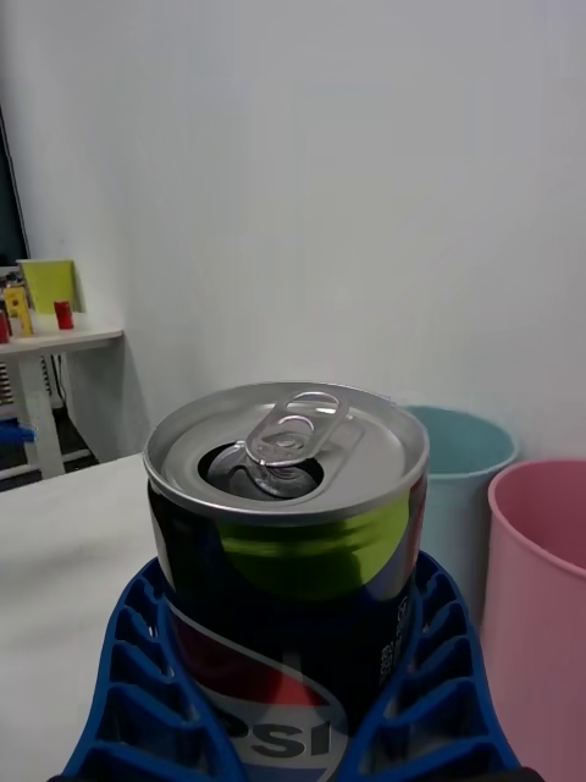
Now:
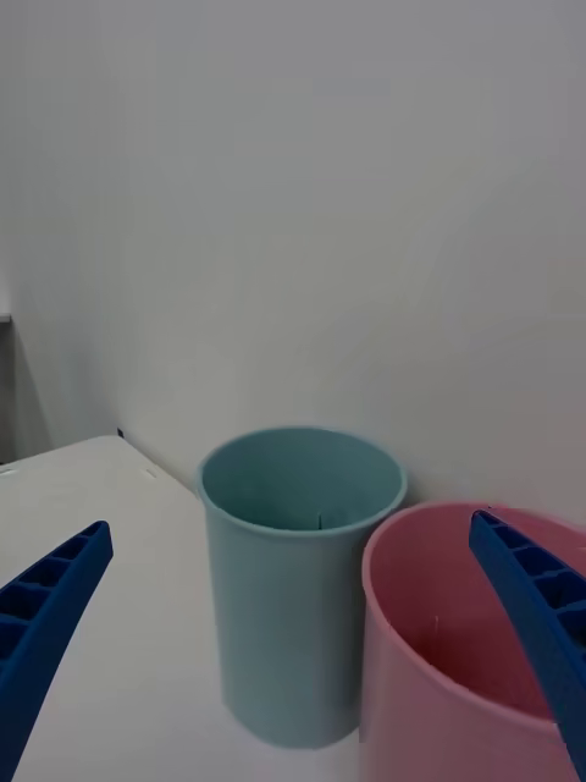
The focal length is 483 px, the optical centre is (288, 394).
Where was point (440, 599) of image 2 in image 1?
[549, 545]
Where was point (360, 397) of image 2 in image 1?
[469, 379]
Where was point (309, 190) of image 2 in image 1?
[425, 202]
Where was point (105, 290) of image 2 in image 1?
[220, 298]
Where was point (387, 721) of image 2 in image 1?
[514, 619]
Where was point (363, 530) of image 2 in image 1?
[484, 476]
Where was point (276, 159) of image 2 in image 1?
[394, 178]
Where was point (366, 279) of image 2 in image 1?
[477, 275]
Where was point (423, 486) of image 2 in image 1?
[528, 455]
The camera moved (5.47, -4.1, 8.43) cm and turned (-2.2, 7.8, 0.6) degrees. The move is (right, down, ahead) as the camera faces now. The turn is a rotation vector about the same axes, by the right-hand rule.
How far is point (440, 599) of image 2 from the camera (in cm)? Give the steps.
In image 1: (549, 545)
Lens distortion: small
Without the rotation = (549, 545) rotated by (2.2, -7.8, -0.6) degrees = (469, 514)
Parallax in y = 514 - 599 = -85 px
Pixels from centre = 514 - 394 = 120 px
Depth = (focal length × move down - pixels from centre × move ahead) / parallax = (483 × (-4.1) - 120 × 8.43) / (-85) = (-1980.3 - 1011.6) / (-85) = -2991.9 / (-85) = 35.2 cm
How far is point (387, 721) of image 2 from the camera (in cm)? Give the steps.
In image 1: (514, 619)
Lens distortion: too large to triangulate
Depth by eye ≈ 25.9 cm
